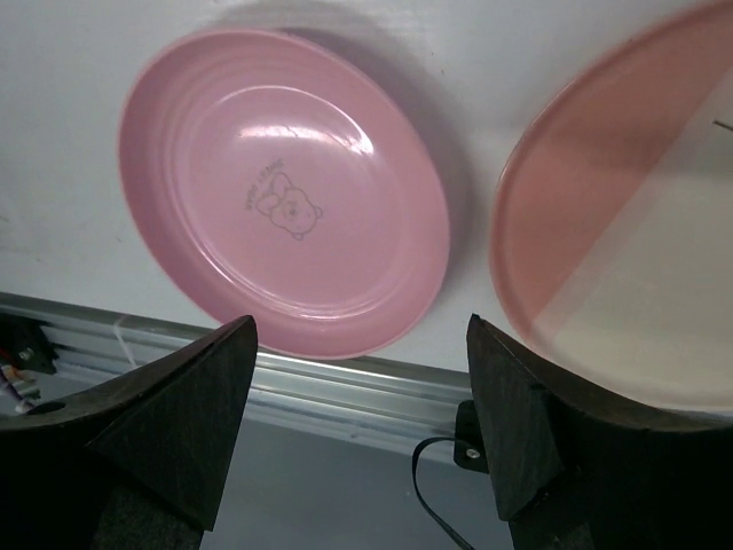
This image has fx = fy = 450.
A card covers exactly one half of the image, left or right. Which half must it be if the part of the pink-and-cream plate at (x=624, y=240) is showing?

Left

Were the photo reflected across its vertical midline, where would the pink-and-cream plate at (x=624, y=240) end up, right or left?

Left

